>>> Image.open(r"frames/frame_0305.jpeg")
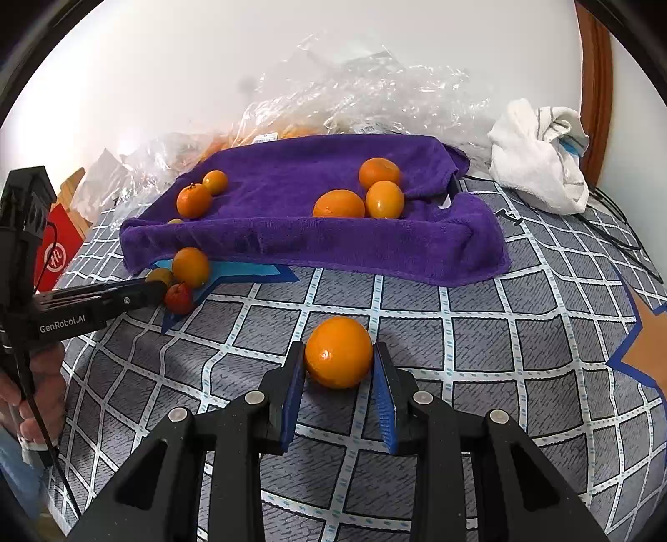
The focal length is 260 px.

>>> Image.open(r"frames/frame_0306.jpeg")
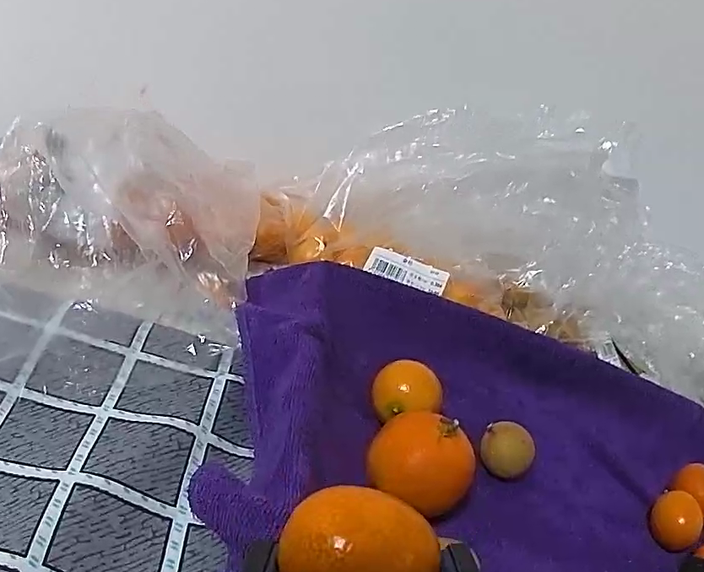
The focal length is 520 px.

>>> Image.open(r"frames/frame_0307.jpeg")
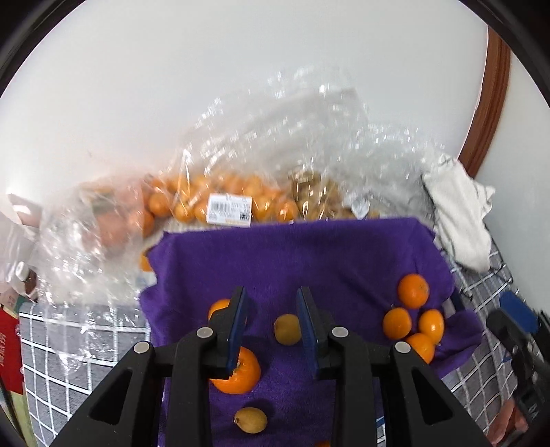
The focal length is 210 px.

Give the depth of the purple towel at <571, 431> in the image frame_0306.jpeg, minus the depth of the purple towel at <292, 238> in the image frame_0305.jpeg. 122 millimetres
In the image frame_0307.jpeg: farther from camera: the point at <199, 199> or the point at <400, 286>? the point at <199, 199>
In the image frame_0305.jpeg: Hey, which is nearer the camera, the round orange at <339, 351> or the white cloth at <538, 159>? the round orange
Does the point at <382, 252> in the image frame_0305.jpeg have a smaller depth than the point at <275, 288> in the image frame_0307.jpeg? yep
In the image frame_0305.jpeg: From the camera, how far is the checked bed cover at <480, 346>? 123 millimetres
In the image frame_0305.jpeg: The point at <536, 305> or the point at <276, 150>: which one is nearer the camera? the point at <536, 305>
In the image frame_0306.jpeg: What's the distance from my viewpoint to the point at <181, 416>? 196 millimetres
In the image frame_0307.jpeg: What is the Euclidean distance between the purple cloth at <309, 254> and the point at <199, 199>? 154 millimetres
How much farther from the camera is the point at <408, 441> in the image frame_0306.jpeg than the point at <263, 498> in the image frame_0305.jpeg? 101 millimetres
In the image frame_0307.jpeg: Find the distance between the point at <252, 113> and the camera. 242 millimetres
